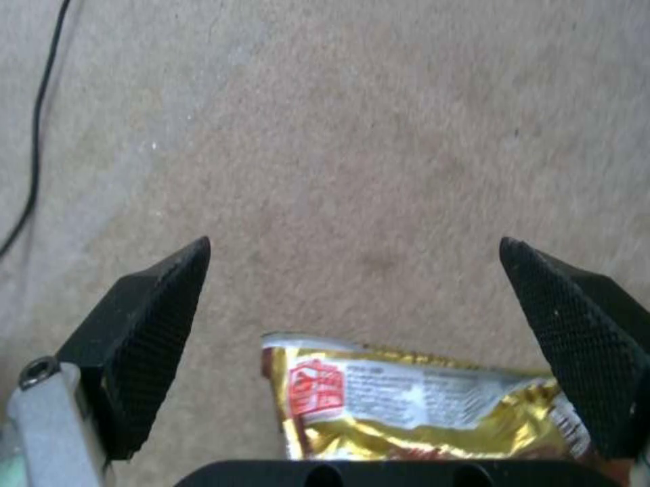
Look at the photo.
does pixel (607, 322) sit further than 20 cm away from the lens
Format: JSON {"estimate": false}
how far apart pixel (583, 320) and pixel (607, 322)
Use centimeters. Format: JSON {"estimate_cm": 0.7}
Please compare pixel (626, 425) and pixel (541, 285) and say which is nearer to the camera. Format: JSON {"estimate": "pixel (626, 425)"}
Could you estimate how far pixel (537, 289) is from the camera? Use centimeters. Format: JSON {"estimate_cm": 10.2}
I'd like the distance from the camera to pixel (583, 320). Use centimeters. Format: JSON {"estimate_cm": 8.4}
